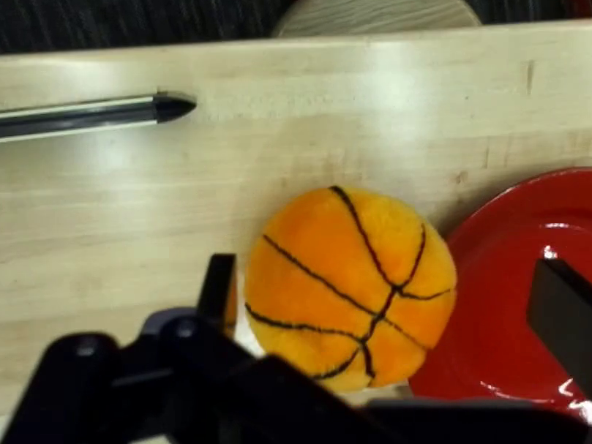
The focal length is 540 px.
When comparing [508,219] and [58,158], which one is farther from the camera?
[508,219]

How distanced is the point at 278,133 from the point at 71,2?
3.518ft

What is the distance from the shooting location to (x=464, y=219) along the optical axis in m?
0.43

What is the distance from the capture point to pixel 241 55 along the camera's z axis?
36.1cm

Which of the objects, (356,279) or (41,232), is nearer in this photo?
(356,279)

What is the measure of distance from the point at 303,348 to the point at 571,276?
19.9cm

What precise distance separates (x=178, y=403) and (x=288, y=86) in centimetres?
29.2

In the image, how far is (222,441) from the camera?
0.318ft

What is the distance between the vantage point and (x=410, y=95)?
1.278ft

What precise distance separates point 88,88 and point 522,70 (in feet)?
1.01

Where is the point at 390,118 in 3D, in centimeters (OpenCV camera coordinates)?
(6.9, -7.6, 39.2)

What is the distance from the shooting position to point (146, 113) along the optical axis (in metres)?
0.33

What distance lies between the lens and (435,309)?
1.076 ft

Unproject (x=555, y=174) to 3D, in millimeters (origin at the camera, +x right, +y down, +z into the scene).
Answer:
(195, -36, 407)

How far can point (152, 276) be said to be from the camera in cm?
39.7

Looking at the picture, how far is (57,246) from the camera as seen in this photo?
37.8cm

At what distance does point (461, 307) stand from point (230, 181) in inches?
8.46

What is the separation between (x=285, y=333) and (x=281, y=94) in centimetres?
16.4

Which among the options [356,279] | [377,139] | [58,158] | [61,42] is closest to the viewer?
[356,279]

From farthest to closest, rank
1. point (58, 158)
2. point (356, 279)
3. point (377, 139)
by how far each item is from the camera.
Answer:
1. point (377, 139)
2. point (58, 158)
3. point (356, 279)

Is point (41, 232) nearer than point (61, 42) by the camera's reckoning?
Yes

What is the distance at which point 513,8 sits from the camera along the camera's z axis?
54.98 inches

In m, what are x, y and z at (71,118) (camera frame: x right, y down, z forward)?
(-0.138, -0.064, 0.326)
